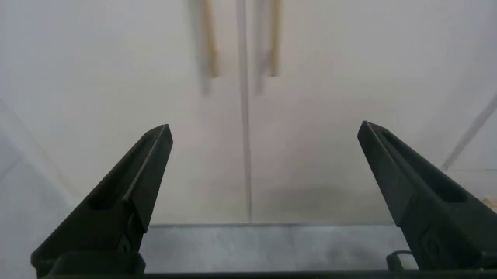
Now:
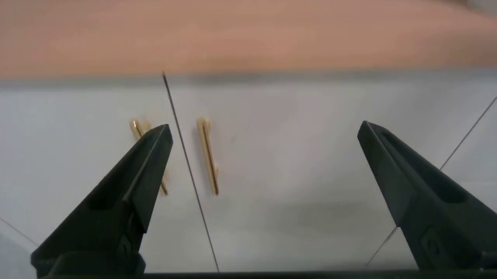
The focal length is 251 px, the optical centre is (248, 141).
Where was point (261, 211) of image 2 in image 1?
[315, 120]
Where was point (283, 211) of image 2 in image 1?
[340, 119]
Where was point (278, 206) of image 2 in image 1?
[336, 111]
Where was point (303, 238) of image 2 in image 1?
[351, 167]
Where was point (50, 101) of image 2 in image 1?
out of view
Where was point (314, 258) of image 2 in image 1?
[355, 202]
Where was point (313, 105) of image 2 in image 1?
out of view
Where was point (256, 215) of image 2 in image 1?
[309, 125]
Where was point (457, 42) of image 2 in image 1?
out of view
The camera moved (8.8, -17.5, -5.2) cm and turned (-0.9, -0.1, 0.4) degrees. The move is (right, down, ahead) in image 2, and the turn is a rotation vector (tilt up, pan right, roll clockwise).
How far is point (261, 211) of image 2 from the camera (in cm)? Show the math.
Same point in image 1: (315, 120)
Lens distortion: small
Without the rotation = (315, 120) rotated by (0.9, 0.1, -0.4) degrees = (315, 116)
Shift in y = 116 - 211 = -95 px
Pixels from centre = 116 - 141 = -25 px
Depth = (focal length × move down - pixels from centre × move ahead) / shift = (251 × (-17.5) - (-25) × (-5.2)) / (-95) = (-4392.5 - 130) / (-95) = -4522.5 / (-95) = 47.6 cm
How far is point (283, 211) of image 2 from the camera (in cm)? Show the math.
Same point in image 1: (340, 119)
Lens distortion: small
Without the rotation = (340, 119) rotated by (0.9, 0.1, -0.4) degrees = (340, 114)
Shift in y = 114 - 211 = -97 px
Pixels from centre = 114 - 141 = -27 px
Depth = (focal length × move down - pixels from centre × move ahead) / shift = (251 × (-17.5) - (-27) × (-5.2)) / (-97) = (-4392.5 - 140.4) / (-97) = -4532.9 / (-97) = 46.7 cm
